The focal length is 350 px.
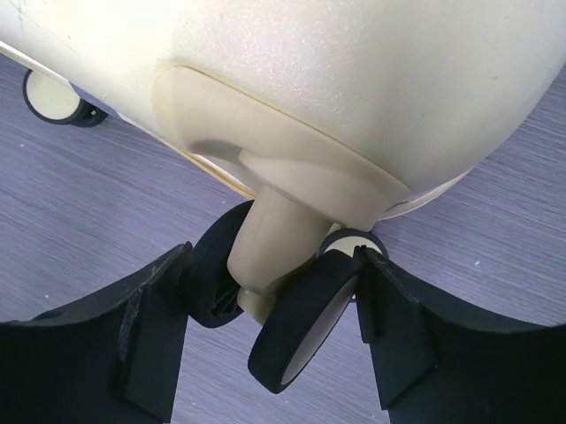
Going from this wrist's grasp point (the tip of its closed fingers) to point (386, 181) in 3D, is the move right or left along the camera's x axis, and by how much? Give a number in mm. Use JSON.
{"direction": "right", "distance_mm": 30}

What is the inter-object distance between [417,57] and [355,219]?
4.4 cm

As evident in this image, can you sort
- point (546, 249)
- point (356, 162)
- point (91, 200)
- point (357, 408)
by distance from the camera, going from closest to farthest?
point (356, 162) → point (546, 249) → point (357, 408) → point (91, 200)

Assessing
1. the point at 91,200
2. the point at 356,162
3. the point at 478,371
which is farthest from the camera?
the point at 91,200

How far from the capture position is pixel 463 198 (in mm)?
273

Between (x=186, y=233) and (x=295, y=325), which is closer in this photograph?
(x=295, y=325)

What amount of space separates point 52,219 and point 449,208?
0.388m

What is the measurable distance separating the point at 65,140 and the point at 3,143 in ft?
0.263

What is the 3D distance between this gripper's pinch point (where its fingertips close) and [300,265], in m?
0.036

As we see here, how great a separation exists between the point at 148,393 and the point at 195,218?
0.790 feet

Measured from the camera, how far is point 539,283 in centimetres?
26.3

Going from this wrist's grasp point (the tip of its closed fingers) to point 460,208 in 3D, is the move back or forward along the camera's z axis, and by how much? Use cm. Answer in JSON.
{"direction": "forward", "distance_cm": 12.4}

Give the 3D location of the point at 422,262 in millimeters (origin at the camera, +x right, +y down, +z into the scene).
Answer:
(113, 42, 282)

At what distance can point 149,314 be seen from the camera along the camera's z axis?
94mm

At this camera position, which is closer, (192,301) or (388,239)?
(192,301)

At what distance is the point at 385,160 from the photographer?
9.0 centimetres

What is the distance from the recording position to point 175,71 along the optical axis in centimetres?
9.1

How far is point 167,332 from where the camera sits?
109mm

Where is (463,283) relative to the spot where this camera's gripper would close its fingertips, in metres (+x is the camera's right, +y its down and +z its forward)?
(0.146, 0.040, 0.126)

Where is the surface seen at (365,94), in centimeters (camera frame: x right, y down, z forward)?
(1.9, -2.8, 8.2)

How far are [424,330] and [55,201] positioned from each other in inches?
15.49

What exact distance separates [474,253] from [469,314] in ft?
0.741

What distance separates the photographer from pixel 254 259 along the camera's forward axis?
0.111 m

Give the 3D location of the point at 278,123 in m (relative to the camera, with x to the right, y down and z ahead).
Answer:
(-0.002, -0.023, 0.088)

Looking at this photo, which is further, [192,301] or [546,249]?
[546,249]

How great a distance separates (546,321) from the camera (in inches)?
10.36

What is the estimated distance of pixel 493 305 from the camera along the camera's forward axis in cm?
27.1
